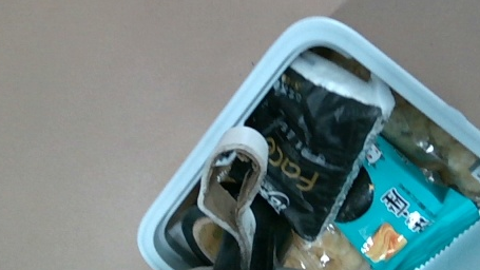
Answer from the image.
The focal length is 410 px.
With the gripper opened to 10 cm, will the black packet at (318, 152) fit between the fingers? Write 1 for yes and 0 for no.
1
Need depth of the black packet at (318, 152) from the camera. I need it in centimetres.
Roughly 17.2 cm.
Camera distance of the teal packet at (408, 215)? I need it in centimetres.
Approximately 19.0 cm.
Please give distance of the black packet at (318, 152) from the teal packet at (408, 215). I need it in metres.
0.058 m
